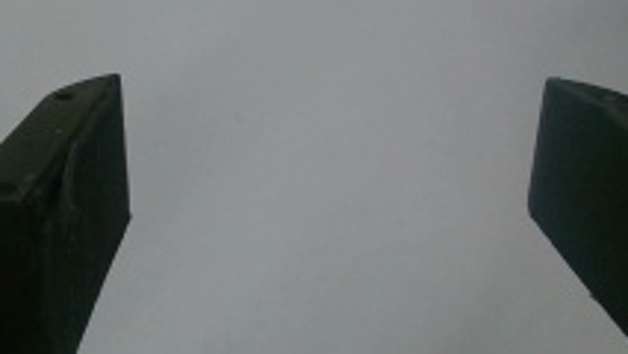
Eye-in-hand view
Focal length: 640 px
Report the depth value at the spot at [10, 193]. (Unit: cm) approx. 6.9 centimeters
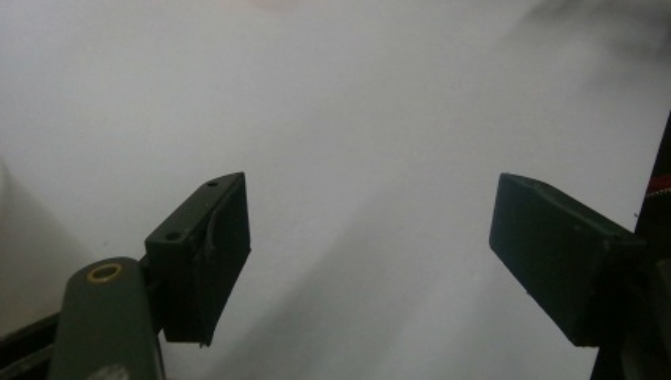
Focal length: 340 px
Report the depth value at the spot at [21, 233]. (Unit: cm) approx. 15.3 centimeters
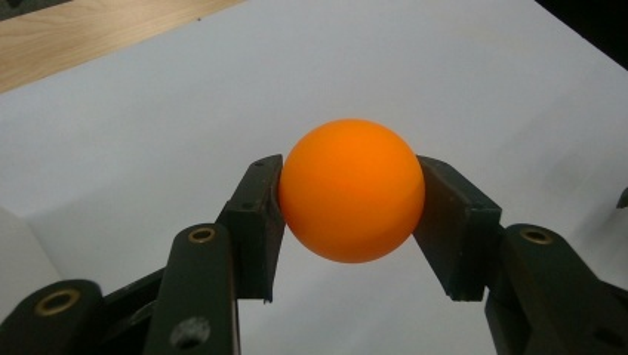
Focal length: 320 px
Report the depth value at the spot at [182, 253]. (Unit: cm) approx. 6.5 centimeters
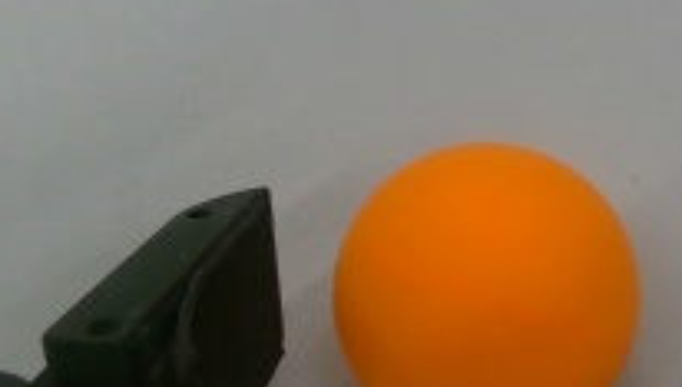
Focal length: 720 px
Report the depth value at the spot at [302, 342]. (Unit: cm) approx. 11.7 centimeters
